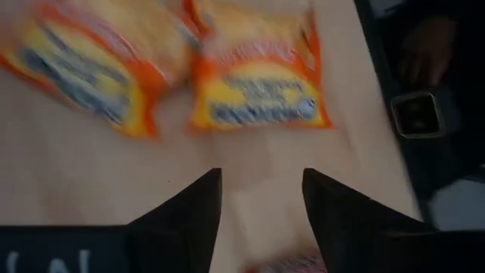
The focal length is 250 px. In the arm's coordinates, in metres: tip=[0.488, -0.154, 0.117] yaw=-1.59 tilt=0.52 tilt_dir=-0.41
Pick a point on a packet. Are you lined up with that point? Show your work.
Packet: at (256, 69)
Where the gripper would land: (228, 176)
Error right in the picture ≈ 0.014 m
Error up in the picture ≈ 0.083 m
Picture right, in the arm's axes = (cos(yaw), sin(yaw)) = (cos(-1.59), sin(-1.59)) = (-0.019, -1.000)
Picture up, in the arm's axes = (-sin(yaw), cos(yaw)) = (1.000, -0.019)
Move = error right × picture right + error up × picture up = 0.014 × (-0.019, -1.000) + 0.083 × (1.000, -0.019) = (0.083, -0.016) m
New position = tip + move = (0.488, -0.154) + (0.083, -0.016) = (0.571, -0.170) m
Distance to move = √(0.083² + (-0.016)²) = 0.085 m
Lined up (within 0.02 m)? 0.085 ≥ 0.02, so no
